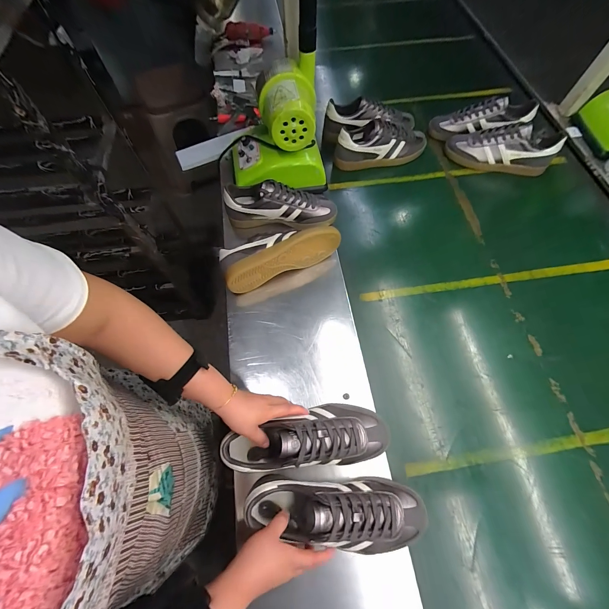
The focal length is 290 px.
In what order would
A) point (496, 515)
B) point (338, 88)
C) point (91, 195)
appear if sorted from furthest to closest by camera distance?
1. point (338, 88)
2. point (91, 195)
3. point (496, 515)

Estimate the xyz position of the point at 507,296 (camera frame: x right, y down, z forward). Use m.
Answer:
(0.465, -0.019, 0.657)

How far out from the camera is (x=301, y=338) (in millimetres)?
593

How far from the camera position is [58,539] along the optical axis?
167 millimetres

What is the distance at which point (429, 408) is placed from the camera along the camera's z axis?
0.558m

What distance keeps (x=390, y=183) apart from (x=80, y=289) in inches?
30.33

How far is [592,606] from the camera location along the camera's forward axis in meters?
0.440

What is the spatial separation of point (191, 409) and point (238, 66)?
44.68 inches

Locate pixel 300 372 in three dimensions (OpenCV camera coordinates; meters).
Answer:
(-0.007, 0.134, 0.565)

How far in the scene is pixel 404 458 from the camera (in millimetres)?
530

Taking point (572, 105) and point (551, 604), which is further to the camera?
point (572, 105)

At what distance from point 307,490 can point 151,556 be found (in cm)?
20.1

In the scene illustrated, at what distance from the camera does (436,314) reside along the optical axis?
63.7cm

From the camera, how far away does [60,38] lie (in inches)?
22.70

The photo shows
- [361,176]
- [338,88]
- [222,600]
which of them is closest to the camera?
[222,600]

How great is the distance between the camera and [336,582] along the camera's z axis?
1.446 ft

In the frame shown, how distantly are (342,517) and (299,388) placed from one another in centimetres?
21.5

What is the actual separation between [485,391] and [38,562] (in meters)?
0.659

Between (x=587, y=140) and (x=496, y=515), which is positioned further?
(x=587, y=140)

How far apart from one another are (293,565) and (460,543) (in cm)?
28.8

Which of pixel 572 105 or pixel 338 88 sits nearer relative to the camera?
pixel 572 105

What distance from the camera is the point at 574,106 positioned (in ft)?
2.812

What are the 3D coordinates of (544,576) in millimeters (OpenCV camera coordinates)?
(386, 437, 462)
